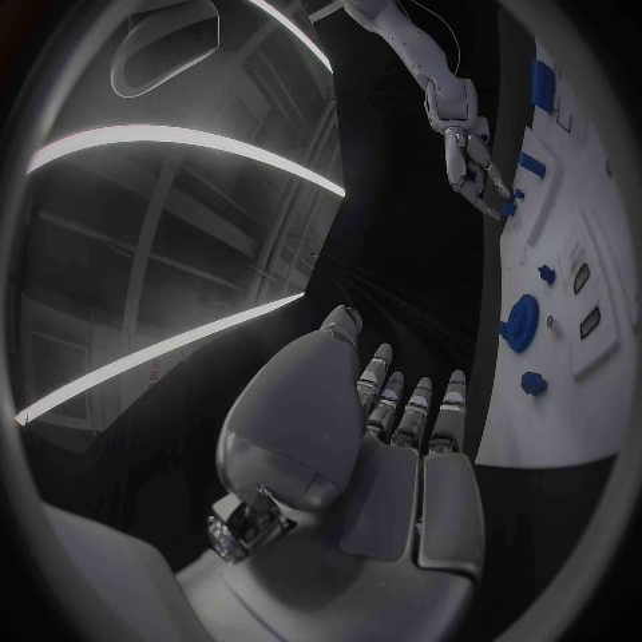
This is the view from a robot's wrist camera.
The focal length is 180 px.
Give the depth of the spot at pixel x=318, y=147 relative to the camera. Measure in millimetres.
approximately 2607 millimetres
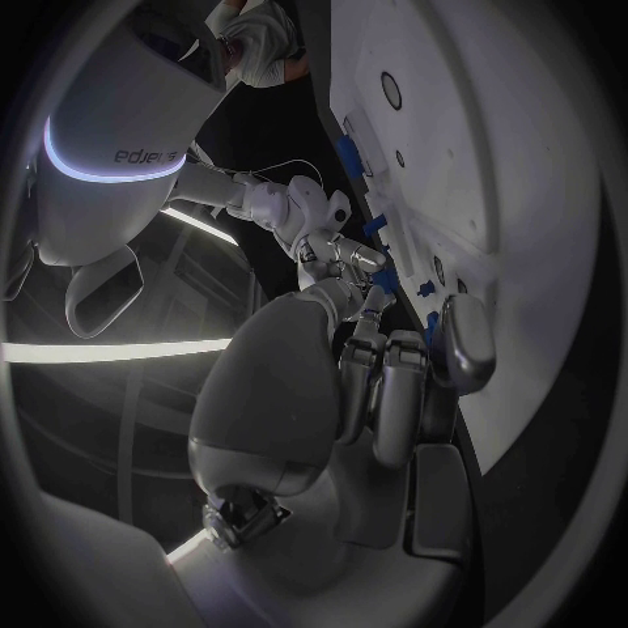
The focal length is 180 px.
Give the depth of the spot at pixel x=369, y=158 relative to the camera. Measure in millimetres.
approximately 154 millimetres
